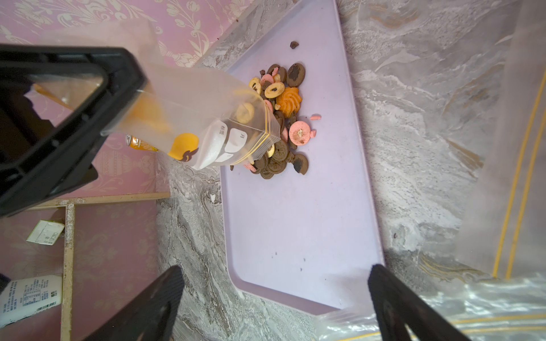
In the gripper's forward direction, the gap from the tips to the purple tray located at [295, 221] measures 0.148 meters.
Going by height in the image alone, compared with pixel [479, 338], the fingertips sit higher.
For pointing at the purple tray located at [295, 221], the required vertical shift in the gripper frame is down.
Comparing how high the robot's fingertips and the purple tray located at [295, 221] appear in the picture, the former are lower.
